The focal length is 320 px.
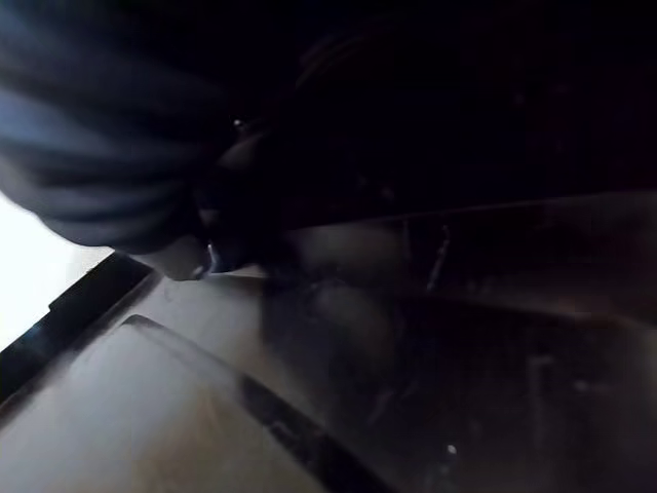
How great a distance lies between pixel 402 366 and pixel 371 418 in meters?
0.012

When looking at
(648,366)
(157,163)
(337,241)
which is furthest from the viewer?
(337,241)

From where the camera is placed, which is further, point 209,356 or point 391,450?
point 209,356

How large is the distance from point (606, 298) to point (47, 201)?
0.101 meters

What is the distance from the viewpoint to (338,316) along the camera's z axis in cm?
8.4

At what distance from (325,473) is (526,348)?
4.6 centimetres

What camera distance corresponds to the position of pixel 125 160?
60 millimetres

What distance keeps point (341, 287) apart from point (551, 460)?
0.179ft

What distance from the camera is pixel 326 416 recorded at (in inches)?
2.77

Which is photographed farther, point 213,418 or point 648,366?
point 213,418

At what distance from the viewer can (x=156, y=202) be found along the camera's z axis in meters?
0.075

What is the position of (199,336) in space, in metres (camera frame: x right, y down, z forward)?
(-0.039, 0.025, 0.111)

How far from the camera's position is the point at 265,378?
8.6 centimetres

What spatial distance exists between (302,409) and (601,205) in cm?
6.9

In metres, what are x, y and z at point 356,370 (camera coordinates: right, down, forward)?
(0.010, 0.024, 0.073)

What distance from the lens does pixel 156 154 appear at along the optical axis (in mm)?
63

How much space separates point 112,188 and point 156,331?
0.075m

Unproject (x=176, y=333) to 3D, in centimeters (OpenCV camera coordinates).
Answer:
(-5.0, 2.6, 11.8)

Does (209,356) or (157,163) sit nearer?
(157,163)

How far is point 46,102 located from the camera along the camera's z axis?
4.9 centimetres

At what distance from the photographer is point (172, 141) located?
0.063m

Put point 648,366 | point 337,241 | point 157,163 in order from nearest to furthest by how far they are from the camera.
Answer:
point 648,366
point 157,163
point 337,241

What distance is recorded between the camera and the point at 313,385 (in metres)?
0.077
